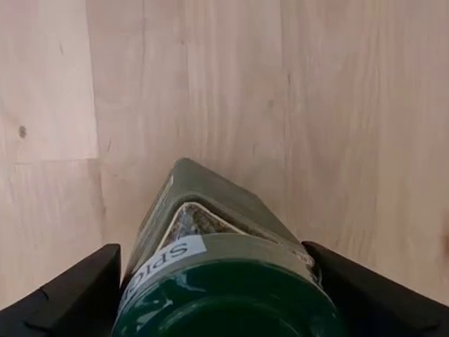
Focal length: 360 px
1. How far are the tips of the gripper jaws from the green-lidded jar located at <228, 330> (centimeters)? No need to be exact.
5
